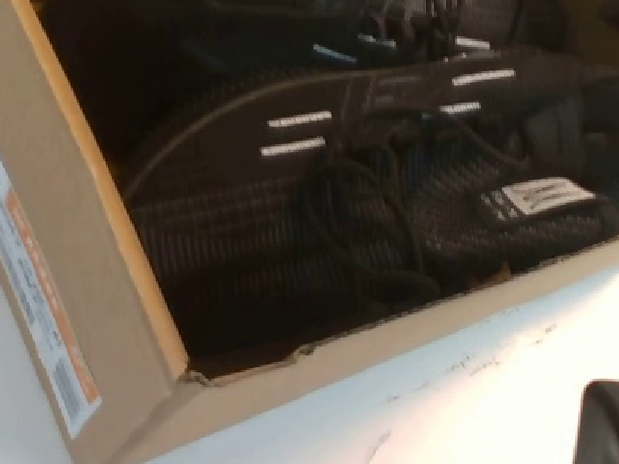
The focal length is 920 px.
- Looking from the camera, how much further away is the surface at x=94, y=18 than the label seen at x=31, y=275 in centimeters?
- ~5.4cm
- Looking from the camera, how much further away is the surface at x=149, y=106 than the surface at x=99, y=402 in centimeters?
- ~9.0cm
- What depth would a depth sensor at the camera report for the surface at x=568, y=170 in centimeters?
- ~38.8cm
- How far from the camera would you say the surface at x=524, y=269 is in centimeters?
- ~34.5cm
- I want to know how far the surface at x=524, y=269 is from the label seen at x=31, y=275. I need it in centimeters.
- ~17.7cm
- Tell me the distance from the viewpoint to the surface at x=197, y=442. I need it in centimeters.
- ~36.0cm
